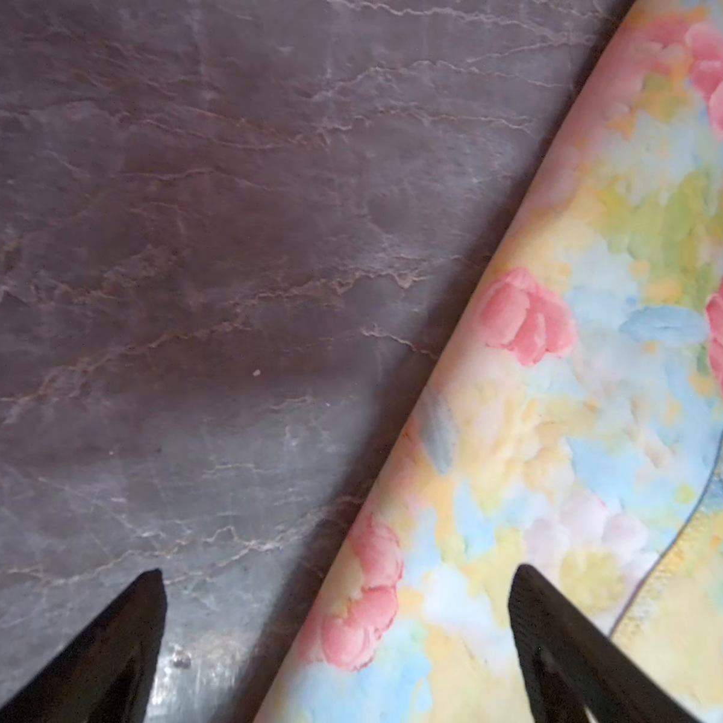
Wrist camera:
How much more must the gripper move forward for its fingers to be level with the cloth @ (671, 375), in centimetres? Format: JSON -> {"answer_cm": 7}
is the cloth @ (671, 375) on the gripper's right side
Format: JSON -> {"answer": true}
